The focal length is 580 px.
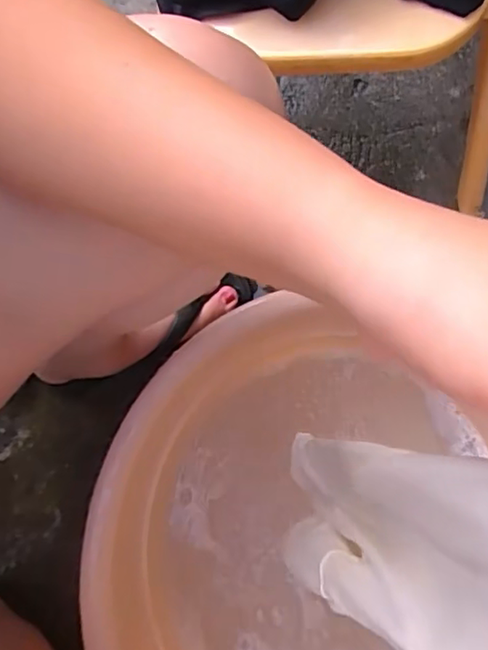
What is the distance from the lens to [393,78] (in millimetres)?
723

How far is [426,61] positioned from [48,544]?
59.9cm

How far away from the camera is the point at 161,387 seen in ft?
1.833

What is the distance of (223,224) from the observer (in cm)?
18.9

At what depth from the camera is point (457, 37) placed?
42.2 cm

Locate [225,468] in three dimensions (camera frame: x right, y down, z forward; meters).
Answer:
(-0.015, 0.140, 0.644)

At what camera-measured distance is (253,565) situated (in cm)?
63.3

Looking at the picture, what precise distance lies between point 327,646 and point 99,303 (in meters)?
0.459

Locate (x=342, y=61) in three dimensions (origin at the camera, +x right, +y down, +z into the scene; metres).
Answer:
(0.081, -0.216, 0.439)

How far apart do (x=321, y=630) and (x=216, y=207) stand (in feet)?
1.870

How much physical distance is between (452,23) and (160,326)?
411 millimetres

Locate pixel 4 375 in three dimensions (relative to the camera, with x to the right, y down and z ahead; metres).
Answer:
(-0.152, 0.027, 0.403)

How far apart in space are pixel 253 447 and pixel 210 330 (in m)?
0.150

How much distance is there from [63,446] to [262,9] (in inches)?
19.90

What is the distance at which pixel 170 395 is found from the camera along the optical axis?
56.8 centimetres

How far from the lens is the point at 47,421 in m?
0.698

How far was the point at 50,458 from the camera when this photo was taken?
0.692 metres

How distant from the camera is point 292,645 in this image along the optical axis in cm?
63.5
